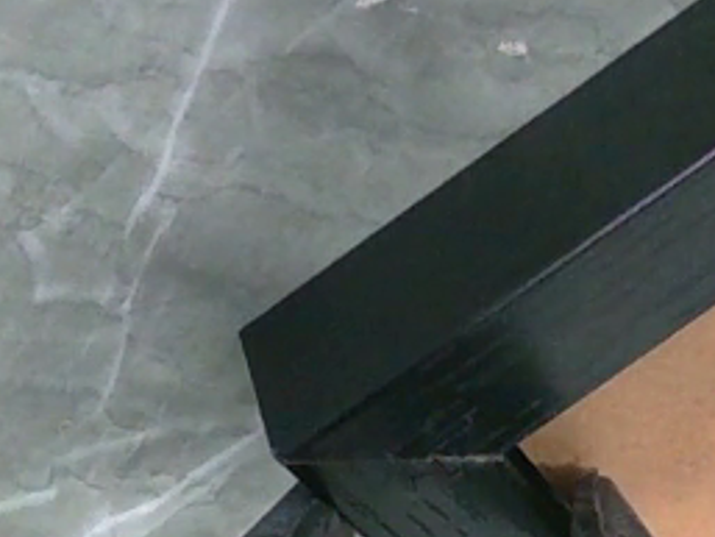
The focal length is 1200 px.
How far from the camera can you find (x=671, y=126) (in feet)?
0.43

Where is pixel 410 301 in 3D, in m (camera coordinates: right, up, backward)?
(0.006, -0.004, -0.137)

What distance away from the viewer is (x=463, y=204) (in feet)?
0.46

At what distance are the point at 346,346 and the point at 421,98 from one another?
0.03 meters

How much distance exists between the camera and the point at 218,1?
0.419 feet

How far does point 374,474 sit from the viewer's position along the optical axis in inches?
5.53

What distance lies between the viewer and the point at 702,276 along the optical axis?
13.6 centimetres

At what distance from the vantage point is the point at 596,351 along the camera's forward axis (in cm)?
13.8

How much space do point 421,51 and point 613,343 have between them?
0.04 meters

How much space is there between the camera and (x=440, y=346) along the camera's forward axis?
13.2 cm

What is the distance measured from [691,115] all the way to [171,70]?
56 millimetres

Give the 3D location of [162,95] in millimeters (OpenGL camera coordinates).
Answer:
(-20, 18, -131)

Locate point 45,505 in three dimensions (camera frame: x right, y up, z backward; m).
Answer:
(-0.038, -0.030, -0.155)

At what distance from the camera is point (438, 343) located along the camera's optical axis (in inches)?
5.21

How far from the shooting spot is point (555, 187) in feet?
0.44
